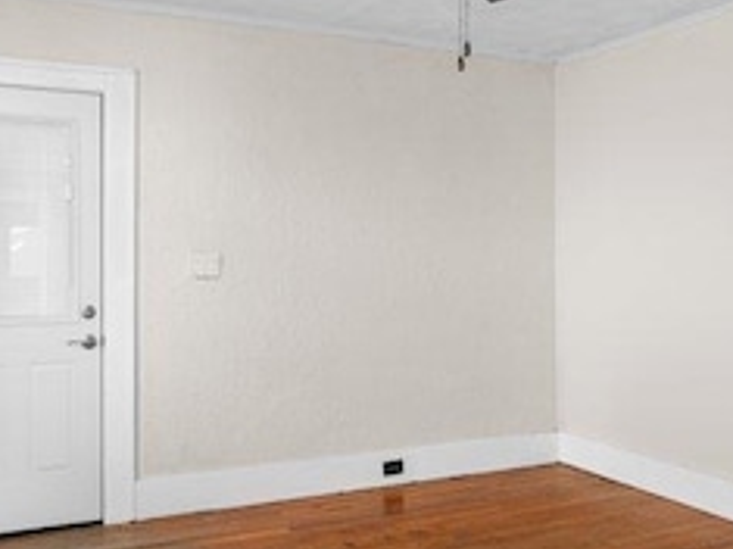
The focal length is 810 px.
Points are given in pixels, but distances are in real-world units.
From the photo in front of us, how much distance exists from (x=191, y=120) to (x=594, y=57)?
2.45 m

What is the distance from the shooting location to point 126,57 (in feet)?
12.8

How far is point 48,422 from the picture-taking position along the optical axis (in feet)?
12.4

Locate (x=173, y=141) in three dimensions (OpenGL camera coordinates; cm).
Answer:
(-98, 67, -401)

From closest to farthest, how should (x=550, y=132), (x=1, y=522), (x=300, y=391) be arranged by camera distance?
1. (x=1, y=522)
2. (x=300, y=391)
3. (x=550, y=132)

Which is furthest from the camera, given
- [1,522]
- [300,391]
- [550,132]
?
[550,132]

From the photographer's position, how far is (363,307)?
179 inches

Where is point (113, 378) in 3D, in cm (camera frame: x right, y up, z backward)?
(-123, -50, -389)

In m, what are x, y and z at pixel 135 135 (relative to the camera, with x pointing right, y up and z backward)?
(-1.15, 0.69, -3.91)

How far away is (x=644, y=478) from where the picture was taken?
4.62 m

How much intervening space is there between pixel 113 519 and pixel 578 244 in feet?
10.1

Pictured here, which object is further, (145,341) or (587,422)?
(587,422)

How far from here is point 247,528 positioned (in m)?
3.89

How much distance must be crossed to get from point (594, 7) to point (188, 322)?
2570mm

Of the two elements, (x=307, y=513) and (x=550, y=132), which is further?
(x=550, y=132)

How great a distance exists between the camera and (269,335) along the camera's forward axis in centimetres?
429

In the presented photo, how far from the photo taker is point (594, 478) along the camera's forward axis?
15.9ft

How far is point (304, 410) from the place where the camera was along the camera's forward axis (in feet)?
14.4

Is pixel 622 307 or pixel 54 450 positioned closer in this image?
pixel 54 450

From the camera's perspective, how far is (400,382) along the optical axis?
184 inches

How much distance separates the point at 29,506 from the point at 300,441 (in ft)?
4.52

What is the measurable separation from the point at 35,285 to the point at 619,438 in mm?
3289

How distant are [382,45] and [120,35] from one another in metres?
1.47
